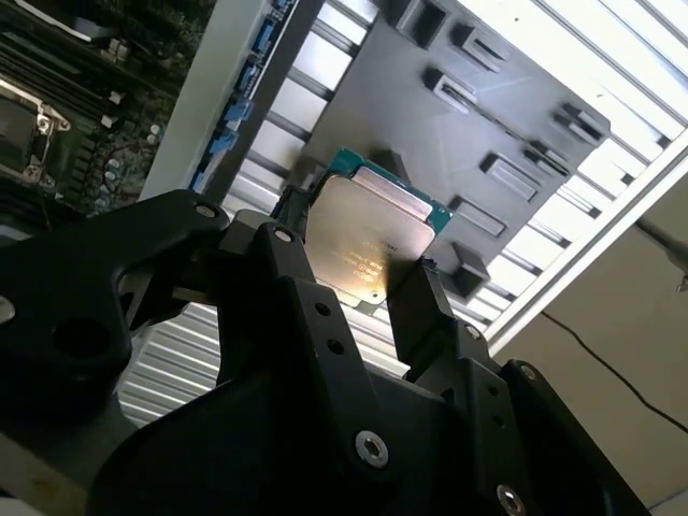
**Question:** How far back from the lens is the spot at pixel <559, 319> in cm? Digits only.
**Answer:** 151.0

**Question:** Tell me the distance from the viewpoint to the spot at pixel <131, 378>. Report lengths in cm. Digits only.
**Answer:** 51.6

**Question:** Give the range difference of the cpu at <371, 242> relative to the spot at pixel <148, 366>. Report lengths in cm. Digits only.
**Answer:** -36.5

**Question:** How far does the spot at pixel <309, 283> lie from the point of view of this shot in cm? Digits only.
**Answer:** 9.2

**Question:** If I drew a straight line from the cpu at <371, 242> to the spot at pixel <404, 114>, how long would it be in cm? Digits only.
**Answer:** 24.6

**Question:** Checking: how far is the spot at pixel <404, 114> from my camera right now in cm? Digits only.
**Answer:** 35.5

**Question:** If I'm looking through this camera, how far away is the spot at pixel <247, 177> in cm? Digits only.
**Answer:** 38.6

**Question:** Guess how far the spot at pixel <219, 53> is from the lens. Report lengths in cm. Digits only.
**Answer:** 17.7

